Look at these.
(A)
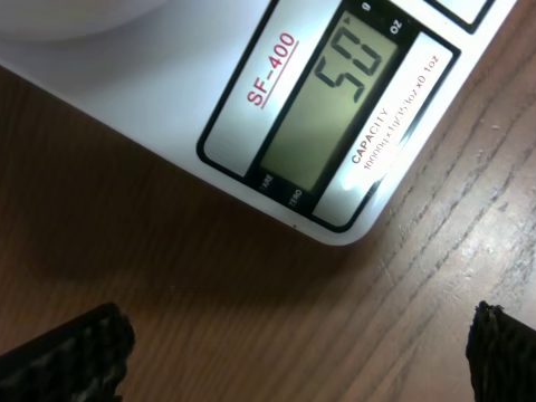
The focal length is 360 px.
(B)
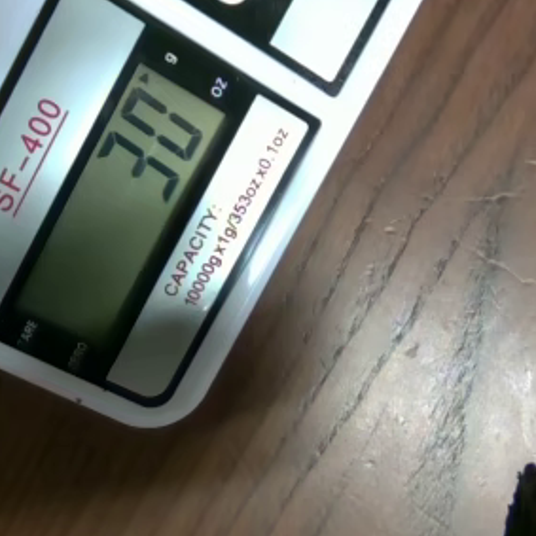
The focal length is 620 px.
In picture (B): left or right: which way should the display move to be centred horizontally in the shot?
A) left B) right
B
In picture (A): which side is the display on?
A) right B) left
A
